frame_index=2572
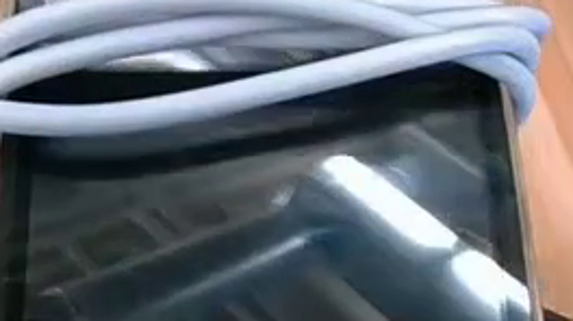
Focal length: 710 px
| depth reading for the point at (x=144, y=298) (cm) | 8.8 |
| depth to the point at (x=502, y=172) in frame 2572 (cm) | 10.5 |
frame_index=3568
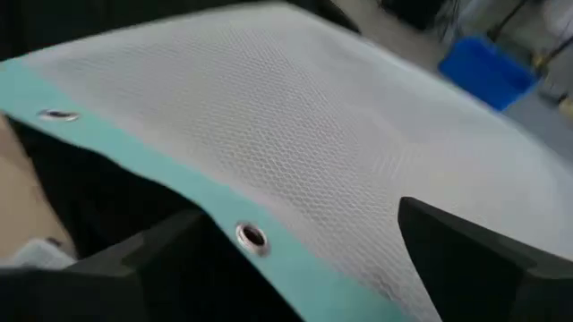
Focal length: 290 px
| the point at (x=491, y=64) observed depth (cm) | 218.0 |
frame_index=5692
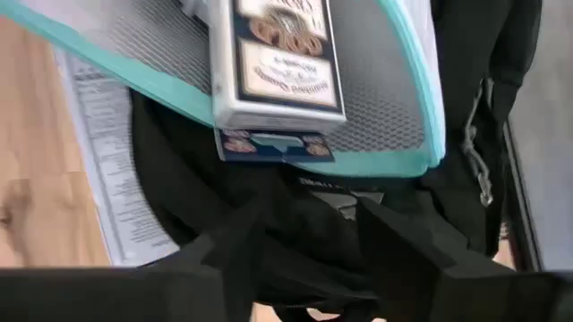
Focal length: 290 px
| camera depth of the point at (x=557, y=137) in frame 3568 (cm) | 208.1 |
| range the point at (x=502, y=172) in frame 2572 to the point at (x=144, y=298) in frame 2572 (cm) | 5.4 |
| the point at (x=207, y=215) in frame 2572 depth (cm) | 9.3 |
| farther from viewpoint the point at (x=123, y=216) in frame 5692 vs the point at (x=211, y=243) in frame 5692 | point at (x=123, y=216) in frame 5692 |
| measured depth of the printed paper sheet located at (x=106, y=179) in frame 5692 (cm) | 18.5 |
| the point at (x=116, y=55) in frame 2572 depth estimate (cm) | 9.2 |
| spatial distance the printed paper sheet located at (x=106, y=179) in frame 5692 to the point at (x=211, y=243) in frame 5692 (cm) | 15.2 |
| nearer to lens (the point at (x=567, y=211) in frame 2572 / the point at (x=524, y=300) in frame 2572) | point at (x=524, y=300) in frame 2572 |
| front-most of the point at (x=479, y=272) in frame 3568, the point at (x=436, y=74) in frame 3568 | point at (x=479, y=272) in frame 3568 |
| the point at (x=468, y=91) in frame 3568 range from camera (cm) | 208.8 |
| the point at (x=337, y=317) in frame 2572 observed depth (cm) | 9.3 |
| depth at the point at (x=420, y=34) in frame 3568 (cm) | 252.1 |
